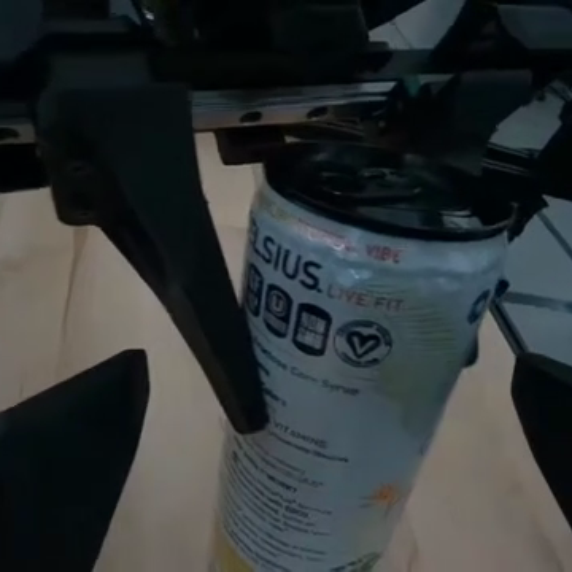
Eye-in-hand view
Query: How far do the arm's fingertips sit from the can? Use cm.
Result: 3.0
